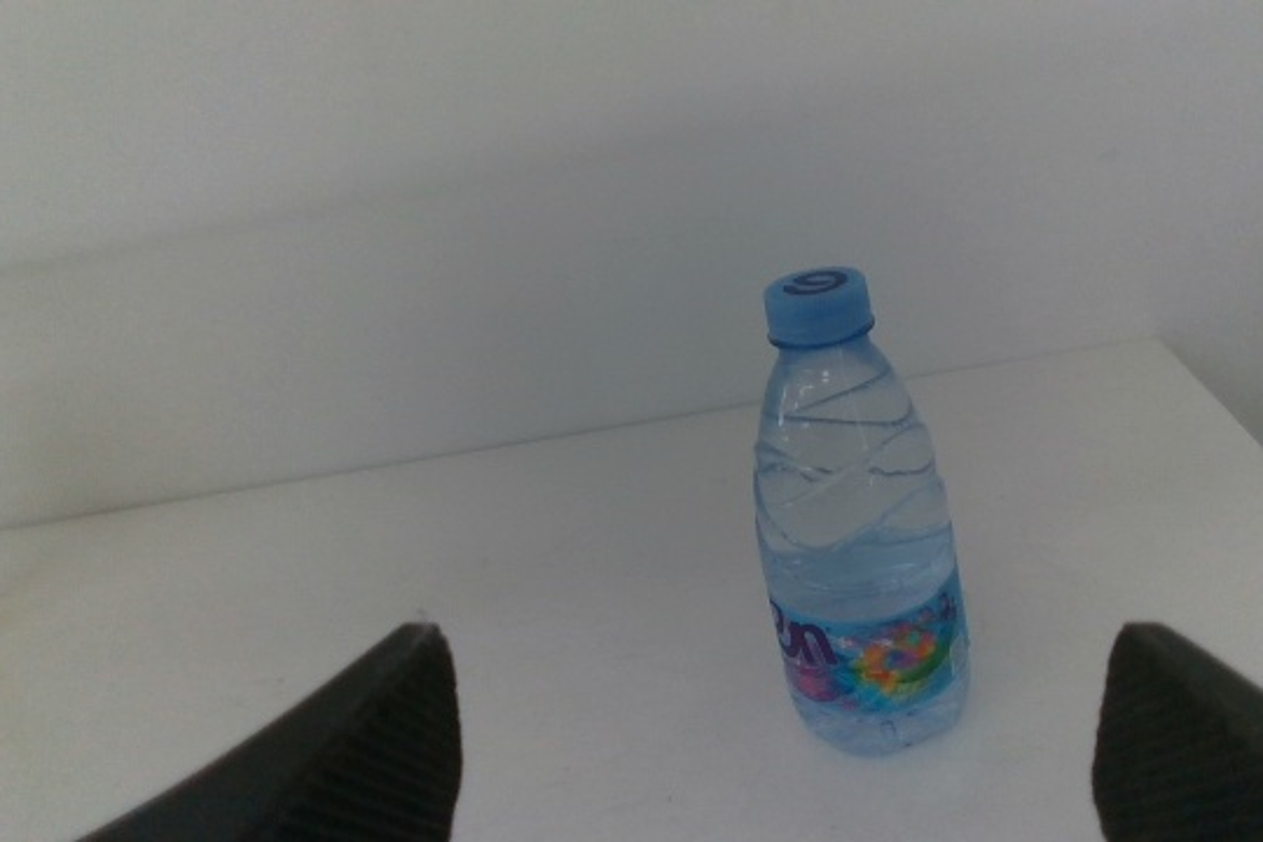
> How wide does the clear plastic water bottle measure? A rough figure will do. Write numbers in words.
Six centimetres
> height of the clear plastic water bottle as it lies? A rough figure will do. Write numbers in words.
Seventeen centimetres
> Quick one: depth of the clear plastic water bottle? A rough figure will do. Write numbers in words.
Thirty-three centimetres
